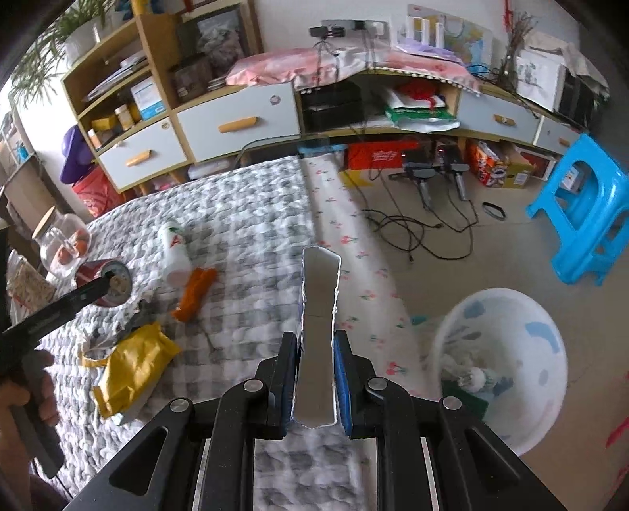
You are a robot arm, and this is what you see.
How far back from the lens is the orange wrapper at (195, 293)?
[1] 24 centimetres
[2] 12 centimetres
1
Depth reading at the white trash bin at (500, 363)?
[1] 27 centimetres
[2] 155 centimetres
[3] 86 centimetres
[4] 48 centimetres
1
Is the surface at (318, 146) nearer to the point the photo was taken from than the surface at (231, 113)?
[1] No
[2] Yes
1
I'd like the distance from the camera to the surface at (445, 145).
[1] 47 centimetres
[2] 77 centimetres
2
What distance is the surface at (340, 179) from the camera at?
[1] 64 centimetres
[2] 36 centimetres
2
